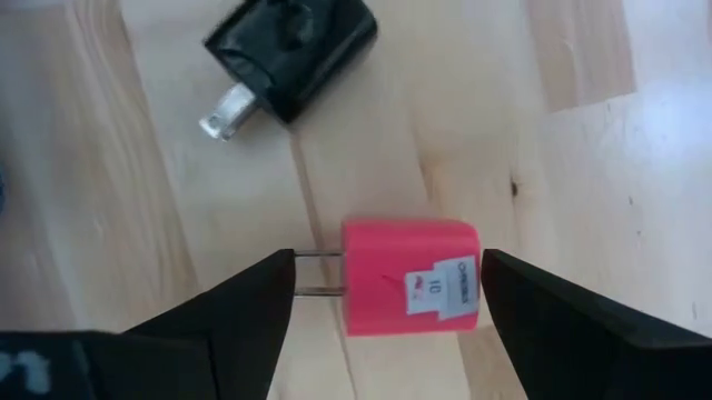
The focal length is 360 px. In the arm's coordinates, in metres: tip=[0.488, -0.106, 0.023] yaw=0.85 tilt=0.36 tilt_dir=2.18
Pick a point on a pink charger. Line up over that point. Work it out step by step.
Pink charger: pixel (408, 291)
Where the gripper would land: (391, 266)
Gap right in the image ≈ 0.004 m
Gap up in the image ≈ -0.006 m
Image right, in the arm's axes = (cos(yaw), sin(yaw)) = (cos(0.85), sin(0.85)) = (0.660, 0.751)
Image up, in the arm's axes = (-sin(yaw), cos(yaw)) = (-0.751, 0.660)
Move = gap right * image right + gap up * image up = 0.004 * (0.660, 0.751) + (-0.006) * (-0.751, 0.660) = (0.007, -0.001) m
Target = tip + move = (0.488, -0.106) + (0.007, -0.001) = (0.495, -0.107) m
Distance to move = sqrt(0.007^2 + (-0.001)^2) = 0.007 m
Lined up before the move (within 0.02 m)? 0.007 < 0.02, so yes
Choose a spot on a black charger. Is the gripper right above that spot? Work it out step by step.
Black charger: pixel (292, 51)
Where the gripper would land: (391, 266)
Gap right in the image ≈ -0.028 m
Gap up in the image ≈ 0.059 m
Image right, in the arm's axes = (cos(yaw), sin(yaw)) = (cos(0.85), sin(0.85)) = (0.660, 0.751)
Image up, in the arm's axes = (-sin(yaw), cos(yaw)) = (-0.751, 0.660)
Move = gap right * image right + gap up * image up = -0.028 * (0.660, 0.751) + 0.059 * (-0.751, 0.660) = (-0.063, 0.018) m
Target = tip + move = (0.488, -0.106) + (-0.063, 0.018) = (0.425, -0.088) m
Distance to move = sqrt((-0.063)^2 + 0.018^2) = 0.066 m
Lined up (within 0.02 m)? 0.066 >= 0.02, so no
